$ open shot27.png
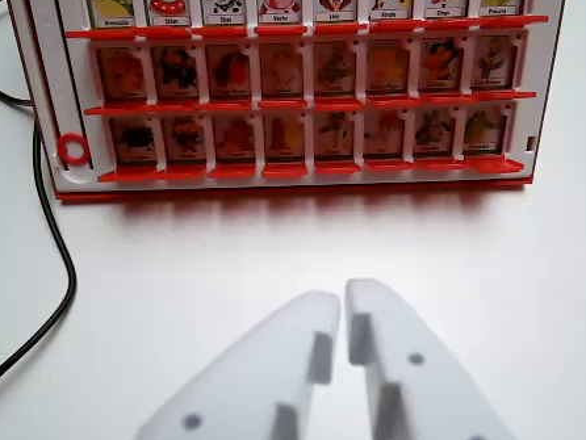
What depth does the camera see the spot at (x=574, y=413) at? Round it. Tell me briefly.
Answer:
It's roughly 0.24 metres from the lens.
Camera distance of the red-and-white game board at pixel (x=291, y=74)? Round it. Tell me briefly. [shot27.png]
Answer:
Estimated at 0.28 metres.
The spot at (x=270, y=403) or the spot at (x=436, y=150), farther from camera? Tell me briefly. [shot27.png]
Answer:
the spot at (x=436, y=150)
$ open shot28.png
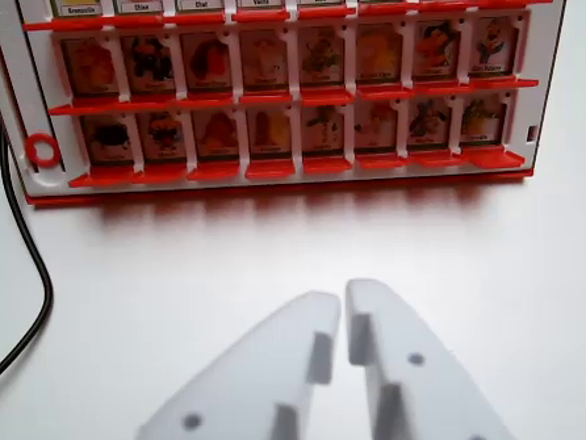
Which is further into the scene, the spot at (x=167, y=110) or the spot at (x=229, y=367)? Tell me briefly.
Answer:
I'd go with the spot at (x=167, y=110).
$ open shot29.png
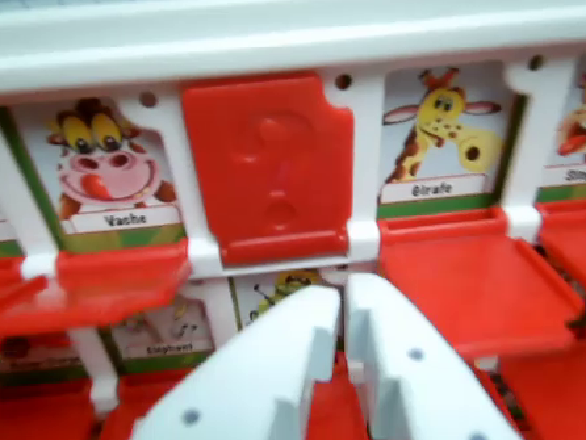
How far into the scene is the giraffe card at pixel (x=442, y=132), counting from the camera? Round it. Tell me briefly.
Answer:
0.09 metres from the camera.
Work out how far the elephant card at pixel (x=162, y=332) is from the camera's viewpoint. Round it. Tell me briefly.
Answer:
The depth is 0.11 metres.
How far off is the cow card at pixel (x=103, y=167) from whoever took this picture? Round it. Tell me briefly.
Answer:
It's about 0.08 metres away.
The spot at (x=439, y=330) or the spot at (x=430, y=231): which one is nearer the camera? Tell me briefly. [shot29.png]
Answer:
It's the spot at (x=439, y=330).
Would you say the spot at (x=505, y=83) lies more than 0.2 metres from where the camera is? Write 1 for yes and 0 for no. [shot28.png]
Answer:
1
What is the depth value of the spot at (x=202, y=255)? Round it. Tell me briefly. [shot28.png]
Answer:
Depth: 0.27 metres.
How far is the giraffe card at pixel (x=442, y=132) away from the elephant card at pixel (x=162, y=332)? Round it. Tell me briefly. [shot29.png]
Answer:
They're about 0.08 metres apart.
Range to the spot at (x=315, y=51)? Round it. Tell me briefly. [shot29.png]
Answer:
It's 0.07 metres away.
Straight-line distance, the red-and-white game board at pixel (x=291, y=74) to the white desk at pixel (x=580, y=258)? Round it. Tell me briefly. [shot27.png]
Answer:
It's about 0.21 metres.
